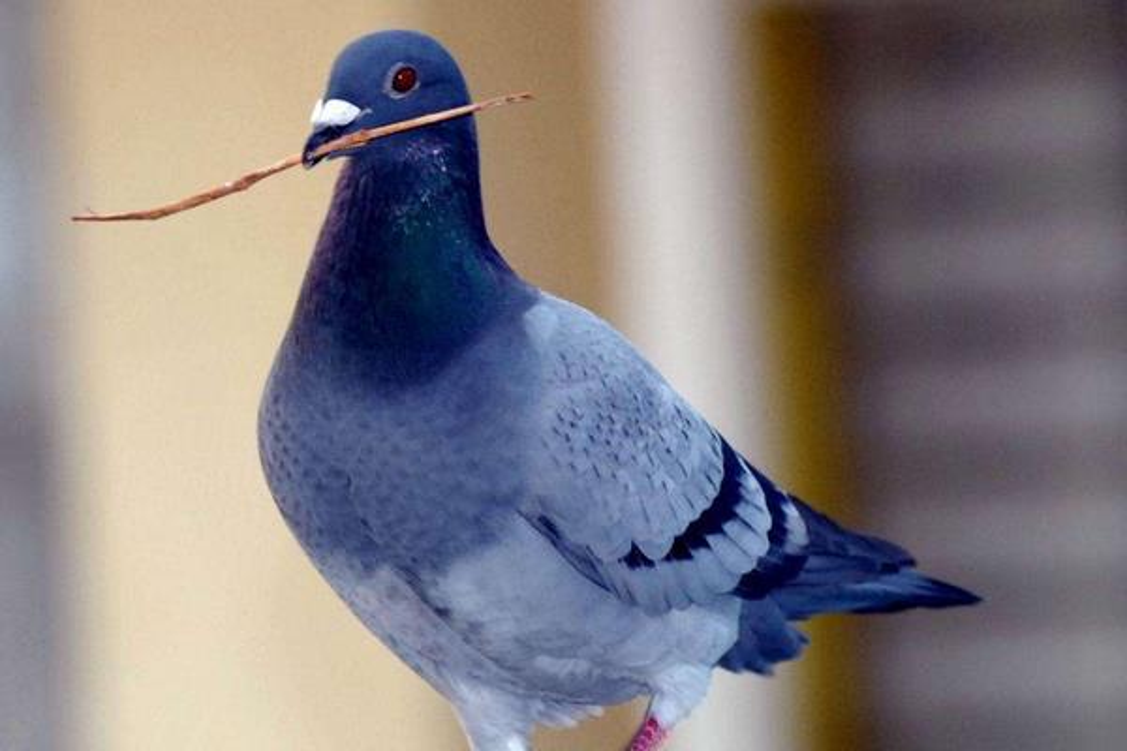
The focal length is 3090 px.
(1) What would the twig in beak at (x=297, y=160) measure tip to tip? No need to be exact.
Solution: 15cm end to end.
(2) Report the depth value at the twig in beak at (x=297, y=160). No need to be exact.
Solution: I'd say 99cm.
